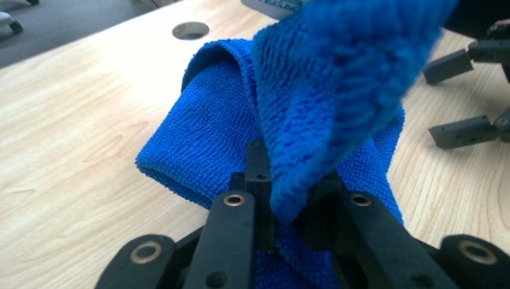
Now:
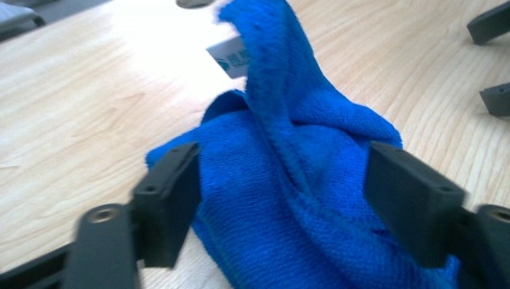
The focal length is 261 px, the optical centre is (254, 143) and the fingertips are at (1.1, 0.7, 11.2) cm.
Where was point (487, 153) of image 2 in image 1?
[433, 179]
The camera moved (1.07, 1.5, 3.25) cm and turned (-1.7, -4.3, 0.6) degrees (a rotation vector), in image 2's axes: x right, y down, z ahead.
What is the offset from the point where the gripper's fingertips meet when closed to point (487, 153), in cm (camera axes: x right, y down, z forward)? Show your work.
In image 1: (433, 179)
Lens distortion: small
Without the rotation = (433, 179) rotated by (1.7, 4.3, -0.6) degrees = (463, 171)
Parallax in x = 463 - 487 = -24 px
Pixels from centre = 463 - 254 = 209 px
Depth = (focal length × move right - pixels from centre × move ahead) / parallax = (261 × 1.07 - 209 × 3.25) / (-24) = (279.27 - 679.25) / (-24) = -399.98 / (-24) = 16.7 cm
Right of the camera ≈ 15.1 cm
Down from the camera ≈ 0.6 cm
Offset = (right, down, depth) - fingertips = (15.1, 0.6, 16.7) - (1.1, 0.7, 11.2) = (14.0, -0.1, 5.5) cm
Would closing now pinch that exact spot? no
